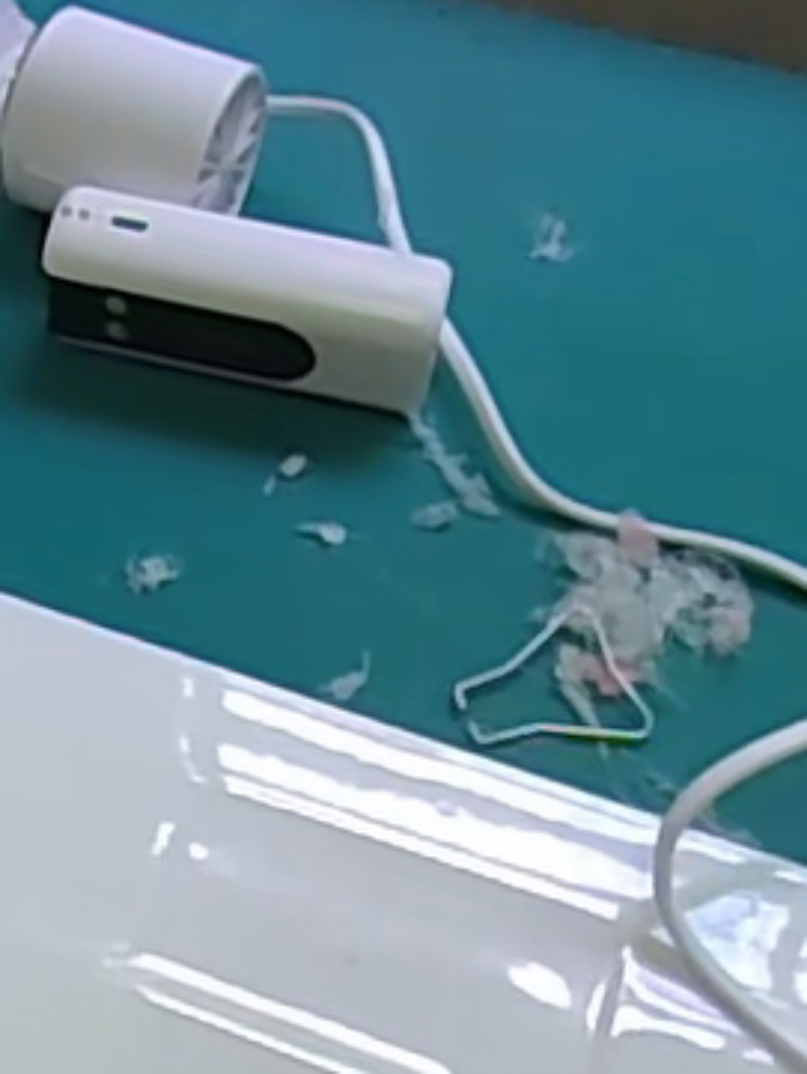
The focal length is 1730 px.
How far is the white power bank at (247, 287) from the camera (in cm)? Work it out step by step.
Edge pixels: (41, 256), (439, 340)
Physical size ≈ 9.9 cm
Apparent size = √((439 − 41)² + (340 − 256)²) = 407 px
Distance = focal length × physical size ÷ apparent size = 1730 × 9.9 ÷ 407 = 42.1 cm
